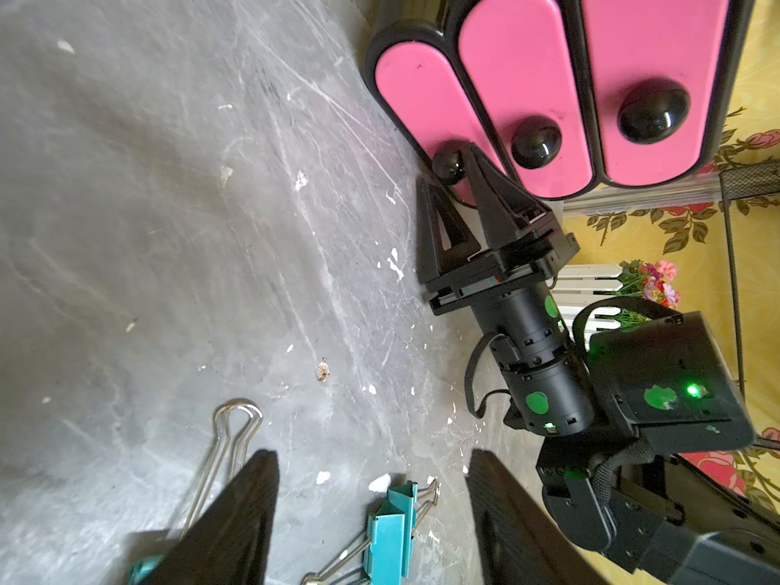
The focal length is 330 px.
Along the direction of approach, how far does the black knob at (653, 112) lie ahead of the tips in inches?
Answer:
5.0 inches.
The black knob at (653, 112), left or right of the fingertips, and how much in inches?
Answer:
Right: 5.9 inches.
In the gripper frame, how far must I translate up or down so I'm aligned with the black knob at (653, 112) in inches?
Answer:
Up: 3.4 inches.
